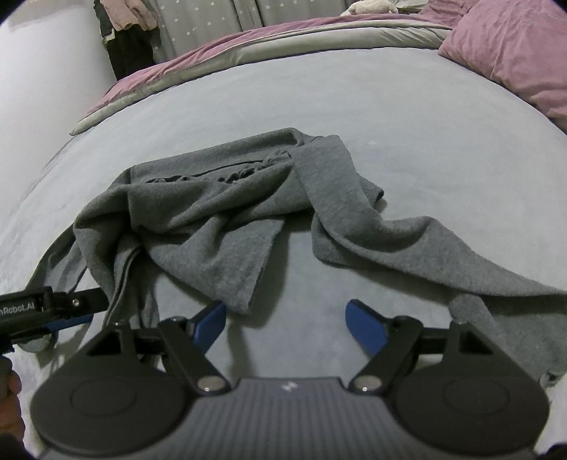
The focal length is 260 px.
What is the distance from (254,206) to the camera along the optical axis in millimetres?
179

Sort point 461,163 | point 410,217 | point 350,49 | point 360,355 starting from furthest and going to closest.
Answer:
point 350,49, point 461,163, point 410,217, point 360,355

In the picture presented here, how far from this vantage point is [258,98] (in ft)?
1.498

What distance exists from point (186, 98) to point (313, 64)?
0.358 meters

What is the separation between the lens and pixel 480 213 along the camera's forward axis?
7.23 inches

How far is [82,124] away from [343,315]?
59.60 inches

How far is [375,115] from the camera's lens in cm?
32.0

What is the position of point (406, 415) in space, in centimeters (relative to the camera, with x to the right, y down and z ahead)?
(2.5, 3.7, 4.3)

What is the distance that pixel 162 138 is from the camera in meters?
0.444

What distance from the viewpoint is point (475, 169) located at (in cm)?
21.7

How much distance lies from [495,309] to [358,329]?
0.318ft

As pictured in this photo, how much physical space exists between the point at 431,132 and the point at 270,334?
0.295 m

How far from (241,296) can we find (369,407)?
11.2 centimetres

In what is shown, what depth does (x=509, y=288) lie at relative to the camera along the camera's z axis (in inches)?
4.65

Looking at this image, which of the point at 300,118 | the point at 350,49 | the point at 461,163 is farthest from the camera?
the point at 350,49

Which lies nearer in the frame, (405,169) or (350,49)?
(405,169)

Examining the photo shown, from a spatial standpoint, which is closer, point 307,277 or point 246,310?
point 246,310

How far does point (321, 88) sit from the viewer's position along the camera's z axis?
42.5 centimetres

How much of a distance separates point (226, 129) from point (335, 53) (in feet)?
1.727

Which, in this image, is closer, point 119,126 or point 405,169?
point 405,169

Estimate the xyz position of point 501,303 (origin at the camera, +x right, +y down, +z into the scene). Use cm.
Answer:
(13.6, 3.9, 12.5)

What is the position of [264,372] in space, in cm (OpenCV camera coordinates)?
(-1.5, 7.7, 14.4)

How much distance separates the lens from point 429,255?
0.498 feet
